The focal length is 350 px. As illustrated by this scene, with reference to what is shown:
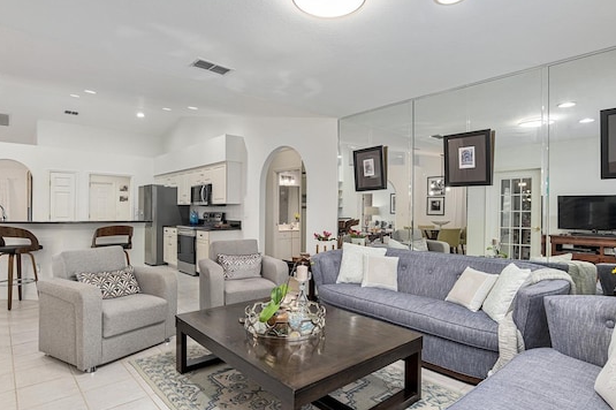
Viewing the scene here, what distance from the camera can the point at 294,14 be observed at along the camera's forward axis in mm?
2442

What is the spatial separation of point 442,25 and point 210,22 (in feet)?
5.46

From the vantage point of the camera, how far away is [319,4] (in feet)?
7.03

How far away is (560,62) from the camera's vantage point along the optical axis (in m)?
3.18

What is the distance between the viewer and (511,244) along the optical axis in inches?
136

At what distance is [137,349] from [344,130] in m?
3.75

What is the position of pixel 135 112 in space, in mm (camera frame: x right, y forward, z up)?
(-3839, 7839, 2048)

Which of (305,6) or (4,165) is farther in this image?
(4,165)

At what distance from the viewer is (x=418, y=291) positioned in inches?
138

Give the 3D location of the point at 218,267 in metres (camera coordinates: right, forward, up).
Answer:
(-0.95, 3.69, -0.66)

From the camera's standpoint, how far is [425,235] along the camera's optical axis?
4.13 m

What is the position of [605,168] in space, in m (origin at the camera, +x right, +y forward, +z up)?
(2.46, 3.00, 0.30)

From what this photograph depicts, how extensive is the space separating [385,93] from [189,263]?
4.78m

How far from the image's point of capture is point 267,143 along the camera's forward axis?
243 inches

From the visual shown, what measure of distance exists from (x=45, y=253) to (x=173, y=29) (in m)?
3.57

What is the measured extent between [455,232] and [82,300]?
3525 mm

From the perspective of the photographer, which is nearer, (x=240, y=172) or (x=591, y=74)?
(x=591, y=74)

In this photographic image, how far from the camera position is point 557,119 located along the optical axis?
10.6 ft

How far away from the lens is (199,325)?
8.00ft

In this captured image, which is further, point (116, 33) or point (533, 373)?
point (116, 33)

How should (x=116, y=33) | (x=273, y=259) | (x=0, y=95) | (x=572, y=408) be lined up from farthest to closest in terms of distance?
(x=0, y=95) → (x=273, y=259) → (x=116, y=33) → (x=572, y=408)

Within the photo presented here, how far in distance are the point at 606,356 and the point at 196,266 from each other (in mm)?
5983

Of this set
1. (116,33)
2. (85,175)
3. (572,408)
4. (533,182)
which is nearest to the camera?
(572,408)
